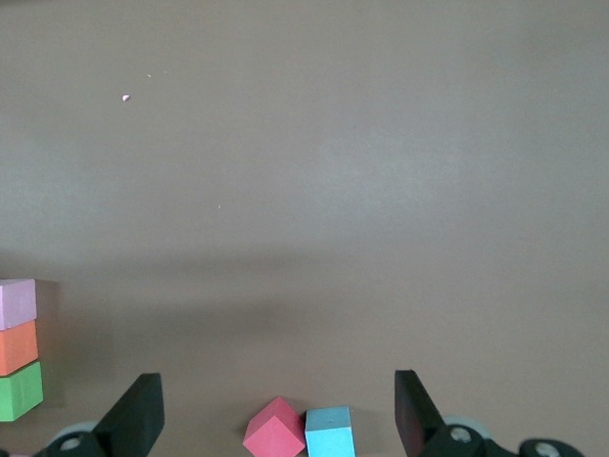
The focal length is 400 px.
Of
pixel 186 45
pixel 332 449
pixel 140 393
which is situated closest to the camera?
pixel 140 393

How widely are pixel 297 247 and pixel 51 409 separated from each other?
0.440m

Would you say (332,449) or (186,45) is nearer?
(332,449)

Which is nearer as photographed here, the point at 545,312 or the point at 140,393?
the point at 140,393

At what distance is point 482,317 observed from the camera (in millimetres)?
553

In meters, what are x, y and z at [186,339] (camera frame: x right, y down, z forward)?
(-0.171, 0.161, 0.569)

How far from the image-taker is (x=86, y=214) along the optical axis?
22.32 inches

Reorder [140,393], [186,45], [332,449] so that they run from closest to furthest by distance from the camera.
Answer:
1. [140,393]
2. [332,449]
3. [186,45]

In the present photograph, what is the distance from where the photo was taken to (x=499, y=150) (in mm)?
542

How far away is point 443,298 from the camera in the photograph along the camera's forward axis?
553 millimetres

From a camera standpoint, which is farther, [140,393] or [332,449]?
[332,449]

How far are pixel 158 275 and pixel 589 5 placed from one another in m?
0.695

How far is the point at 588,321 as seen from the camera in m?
0.547

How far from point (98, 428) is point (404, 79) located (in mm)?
540

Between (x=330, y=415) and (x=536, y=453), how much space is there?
0.503 m

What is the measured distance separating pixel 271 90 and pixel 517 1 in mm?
353

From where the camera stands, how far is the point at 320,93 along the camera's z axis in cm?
54.7

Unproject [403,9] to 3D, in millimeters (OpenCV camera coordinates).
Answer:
(134, -298, 537)

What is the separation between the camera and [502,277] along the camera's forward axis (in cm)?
54.9

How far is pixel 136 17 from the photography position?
21.68 inches

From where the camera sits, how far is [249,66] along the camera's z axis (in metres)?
0.549

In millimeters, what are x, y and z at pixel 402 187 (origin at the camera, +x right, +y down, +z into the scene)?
(135, -57, 549)

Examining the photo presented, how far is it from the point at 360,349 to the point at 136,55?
0.520m
